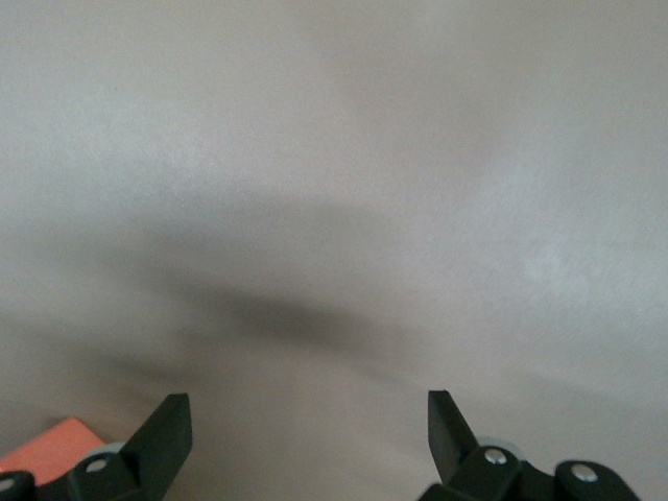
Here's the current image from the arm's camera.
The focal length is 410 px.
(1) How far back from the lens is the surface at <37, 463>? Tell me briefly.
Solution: From where the picture was taken, the surface at <37, 463> is about 9.6 inches away.
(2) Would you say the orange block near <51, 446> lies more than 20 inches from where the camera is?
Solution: no
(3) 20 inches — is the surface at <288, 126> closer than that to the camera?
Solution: yes
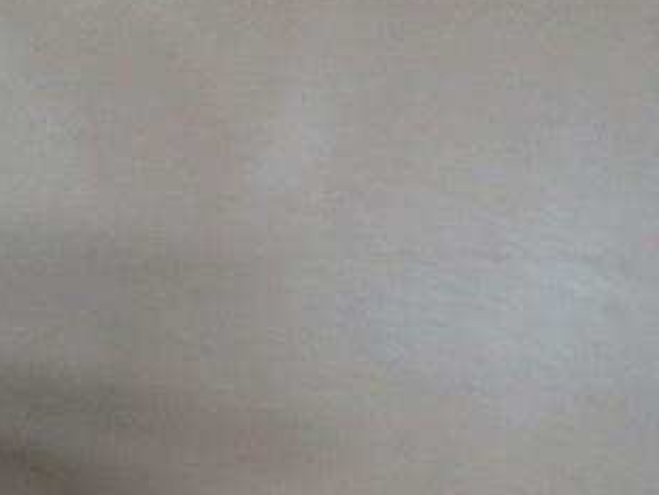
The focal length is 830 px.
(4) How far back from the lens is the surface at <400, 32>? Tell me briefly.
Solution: From where the picture was taken, the surface at <400, 32> is about 16.3 inches away.
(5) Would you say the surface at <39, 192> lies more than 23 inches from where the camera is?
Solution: no
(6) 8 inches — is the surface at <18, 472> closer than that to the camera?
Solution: no
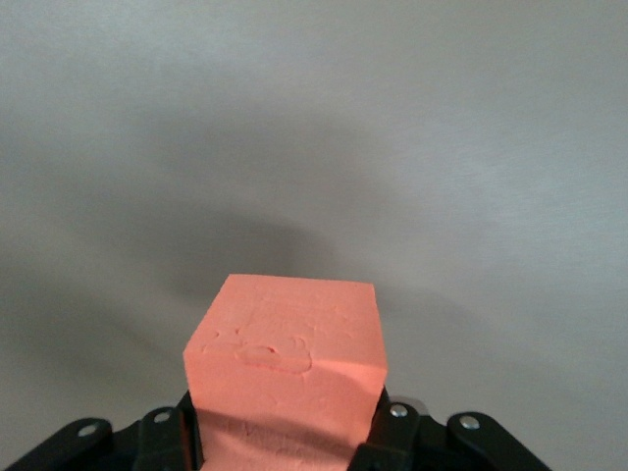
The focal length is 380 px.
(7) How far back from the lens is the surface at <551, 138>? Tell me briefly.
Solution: From where the picture was taken, the surface at <551, 138> is about 8.4 inches away.
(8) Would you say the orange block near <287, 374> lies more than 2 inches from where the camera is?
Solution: yes
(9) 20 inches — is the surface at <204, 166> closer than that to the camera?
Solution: yes
